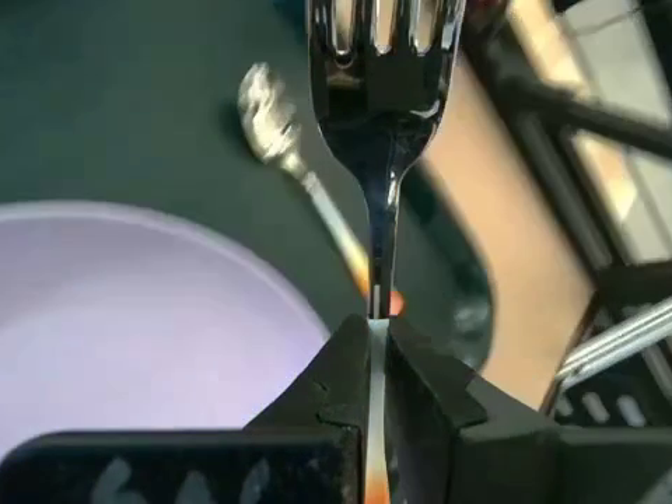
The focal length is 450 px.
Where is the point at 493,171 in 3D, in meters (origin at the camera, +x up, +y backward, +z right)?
(0.077, -0.436, 0.151)

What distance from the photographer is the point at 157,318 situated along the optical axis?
0.781ft

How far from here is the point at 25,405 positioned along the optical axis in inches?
7.86

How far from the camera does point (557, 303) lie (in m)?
0.459

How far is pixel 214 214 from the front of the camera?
0.284 meters

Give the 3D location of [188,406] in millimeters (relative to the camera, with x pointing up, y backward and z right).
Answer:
(-85, -246, -81)

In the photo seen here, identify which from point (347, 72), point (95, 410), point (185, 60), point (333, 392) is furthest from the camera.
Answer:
point (185, 60)

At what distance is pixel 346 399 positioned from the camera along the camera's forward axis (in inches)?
2.55

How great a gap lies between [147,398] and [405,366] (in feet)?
0.650

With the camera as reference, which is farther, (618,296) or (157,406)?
(618,296)

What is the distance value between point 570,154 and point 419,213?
7.60 inches

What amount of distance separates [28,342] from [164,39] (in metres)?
0.194

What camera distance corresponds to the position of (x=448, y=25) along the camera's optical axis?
8.9cm

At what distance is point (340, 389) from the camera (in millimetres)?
68

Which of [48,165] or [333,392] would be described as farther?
[48,165]

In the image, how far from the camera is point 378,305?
10.4 cm

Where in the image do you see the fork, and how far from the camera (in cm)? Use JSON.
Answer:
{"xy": [384, 84], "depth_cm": 9.4}

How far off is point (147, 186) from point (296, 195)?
0.104 meters
